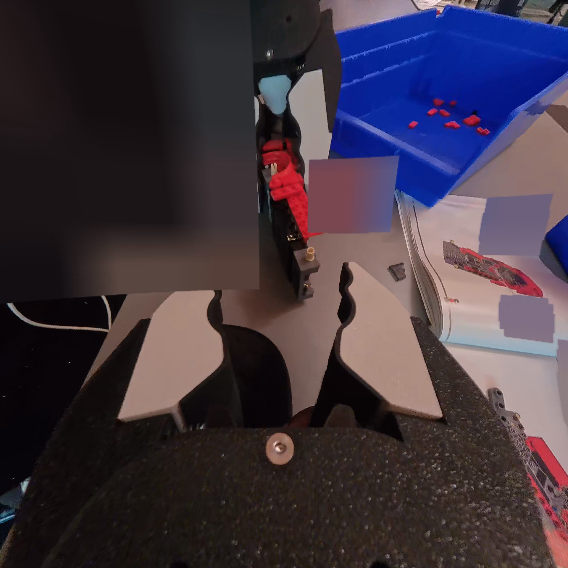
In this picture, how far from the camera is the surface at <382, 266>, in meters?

0.229 meters.

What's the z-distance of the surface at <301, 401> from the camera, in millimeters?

164 millimeters.

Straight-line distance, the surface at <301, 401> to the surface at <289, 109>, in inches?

8.3 inches.

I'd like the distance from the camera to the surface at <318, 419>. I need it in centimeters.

15.7 centimeters.

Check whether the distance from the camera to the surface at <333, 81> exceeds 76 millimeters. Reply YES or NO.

YES.

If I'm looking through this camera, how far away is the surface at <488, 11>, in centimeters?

50.0 centimeters.

